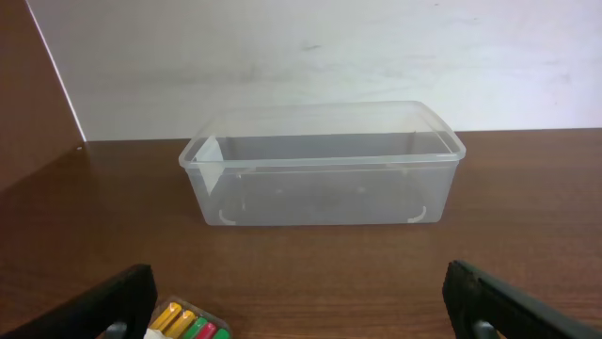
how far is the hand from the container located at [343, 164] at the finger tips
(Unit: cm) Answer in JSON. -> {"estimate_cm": 23.8}
